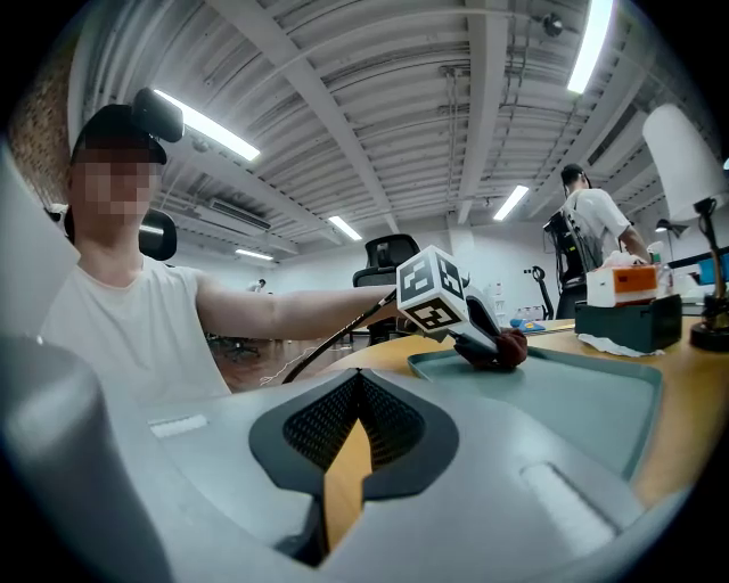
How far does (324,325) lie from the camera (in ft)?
0.917

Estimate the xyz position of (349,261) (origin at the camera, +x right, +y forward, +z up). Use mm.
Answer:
(-414, 4439, 715)

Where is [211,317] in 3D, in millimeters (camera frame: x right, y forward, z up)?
(-242, 217, -45)

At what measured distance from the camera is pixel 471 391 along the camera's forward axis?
0.609 ft

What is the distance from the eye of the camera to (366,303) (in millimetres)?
277

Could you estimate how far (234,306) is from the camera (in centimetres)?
23.6

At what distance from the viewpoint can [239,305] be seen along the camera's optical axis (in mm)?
243

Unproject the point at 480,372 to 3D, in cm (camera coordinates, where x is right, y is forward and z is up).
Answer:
(18.4, 22.9, -13.5)

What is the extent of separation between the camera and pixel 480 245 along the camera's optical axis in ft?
11.338

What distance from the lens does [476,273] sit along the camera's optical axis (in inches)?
134.26

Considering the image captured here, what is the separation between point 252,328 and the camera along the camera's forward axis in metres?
0.247

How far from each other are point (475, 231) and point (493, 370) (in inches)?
168.27

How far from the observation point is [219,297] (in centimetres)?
22.9
